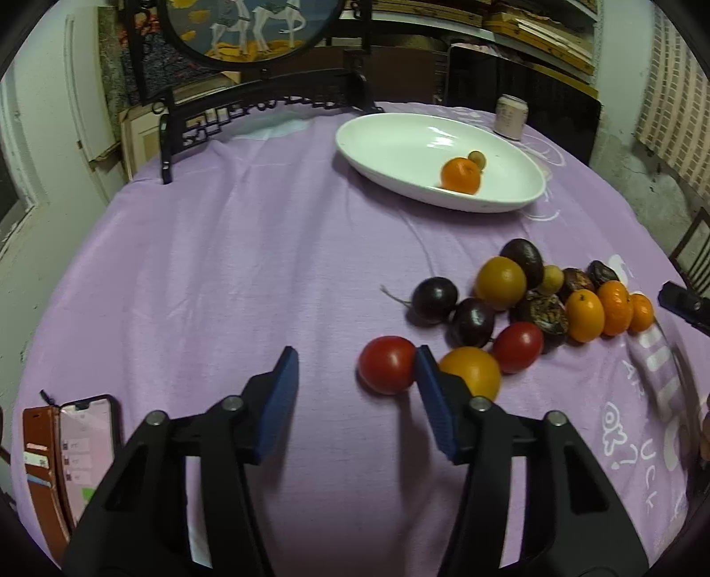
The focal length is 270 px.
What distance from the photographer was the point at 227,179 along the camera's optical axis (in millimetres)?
286

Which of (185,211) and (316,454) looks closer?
(316,454)

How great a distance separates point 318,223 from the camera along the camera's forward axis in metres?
0.225

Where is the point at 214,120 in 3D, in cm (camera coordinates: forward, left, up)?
(34.8, 23.0, 26.5)

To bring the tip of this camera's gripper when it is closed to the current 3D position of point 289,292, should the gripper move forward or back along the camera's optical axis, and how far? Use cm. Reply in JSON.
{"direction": "forward", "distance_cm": 4.8}

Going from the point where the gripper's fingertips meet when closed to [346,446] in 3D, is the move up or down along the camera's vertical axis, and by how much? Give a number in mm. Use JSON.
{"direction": "down", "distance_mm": 46}

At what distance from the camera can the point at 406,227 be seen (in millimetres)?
224

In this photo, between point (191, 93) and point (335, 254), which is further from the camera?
point (191, 93)

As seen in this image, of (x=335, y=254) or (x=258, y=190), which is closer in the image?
(x=335, y=254)

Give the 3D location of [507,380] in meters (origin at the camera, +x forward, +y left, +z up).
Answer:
(0.138, -0.092, -0.059)

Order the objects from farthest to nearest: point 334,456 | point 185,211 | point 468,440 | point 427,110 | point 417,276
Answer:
point 427,110
point 185,211
point 417,276
point 334,456
point 468,440

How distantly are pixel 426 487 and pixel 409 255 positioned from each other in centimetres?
15.6

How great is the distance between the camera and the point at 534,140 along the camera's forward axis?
0.447m

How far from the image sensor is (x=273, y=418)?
0.256 ft

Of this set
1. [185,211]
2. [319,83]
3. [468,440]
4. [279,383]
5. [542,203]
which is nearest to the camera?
[468,440]

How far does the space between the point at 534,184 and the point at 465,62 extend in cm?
297.2

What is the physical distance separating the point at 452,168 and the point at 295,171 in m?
0.174

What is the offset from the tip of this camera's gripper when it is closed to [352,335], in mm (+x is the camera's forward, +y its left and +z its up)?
(28, 1, 3)

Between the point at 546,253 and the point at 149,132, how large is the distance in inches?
56.84

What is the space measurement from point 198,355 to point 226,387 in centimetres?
3.0

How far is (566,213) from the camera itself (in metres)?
0.260

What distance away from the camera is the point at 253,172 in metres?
0.296

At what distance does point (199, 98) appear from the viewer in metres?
0.304

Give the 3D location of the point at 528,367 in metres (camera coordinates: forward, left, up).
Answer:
(0.142, -0.110, -0.055)

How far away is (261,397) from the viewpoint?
80 millimetres

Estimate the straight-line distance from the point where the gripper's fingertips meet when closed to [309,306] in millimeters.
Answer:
53

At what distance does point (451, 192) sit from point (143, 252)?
0.287m
